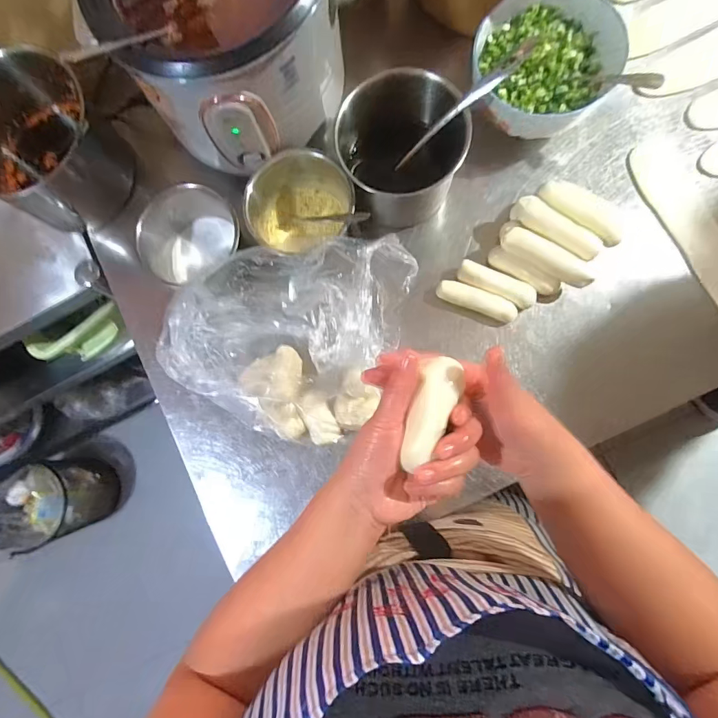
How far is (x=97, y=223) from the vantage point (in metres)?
0.628

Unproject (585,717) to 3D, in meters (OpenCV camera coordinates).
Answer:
(0.094, 0.150, 0.169)

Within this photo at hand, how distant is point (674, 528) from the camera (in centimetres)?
133.5

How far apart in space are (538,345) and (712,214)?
0.263 m

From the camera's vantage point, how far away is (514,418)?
12.20 inches

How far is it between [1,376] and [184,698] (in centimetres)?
94.0

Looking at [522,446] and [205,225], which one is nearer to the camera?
[522,446]

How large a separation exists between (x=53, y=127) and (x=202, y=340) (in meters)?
0.427

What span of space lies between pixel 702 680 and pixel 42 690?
1.976 m

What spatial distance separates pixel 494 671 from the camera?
0.637 feet

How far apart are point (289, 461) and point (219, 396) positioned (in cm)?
12.7

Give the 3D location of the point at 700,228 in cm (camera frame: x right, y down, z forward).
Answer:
(43.7, -16.5, 57.5)

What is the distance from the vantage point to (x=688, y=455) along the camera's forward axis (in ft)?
4.329

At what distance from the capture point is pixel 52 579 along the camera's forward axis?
1.372m

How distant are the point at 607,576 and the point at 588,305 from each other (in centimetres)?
35.8

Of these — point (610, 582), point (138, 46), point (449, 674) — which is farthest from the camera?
point (138, 46)

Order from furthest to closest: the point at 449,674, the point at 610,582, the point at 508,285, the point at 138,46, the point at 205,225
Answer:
the point at 205,225, the point at 508,285, the point at 138,46, the point at 610,582, the point at 449,674

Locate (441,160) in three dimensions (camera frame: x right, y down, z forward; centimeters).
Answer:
(11.0, -26.7, 59.8)

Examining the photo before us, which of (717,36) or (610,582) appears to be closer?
(610,582)

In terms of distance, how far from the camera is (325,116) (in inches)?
22.66

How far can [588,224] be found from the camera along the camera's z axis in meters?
0.550

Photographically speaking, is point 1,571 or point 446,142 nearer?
point 446,142

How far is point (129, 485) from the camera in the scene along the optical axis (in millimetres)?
1446
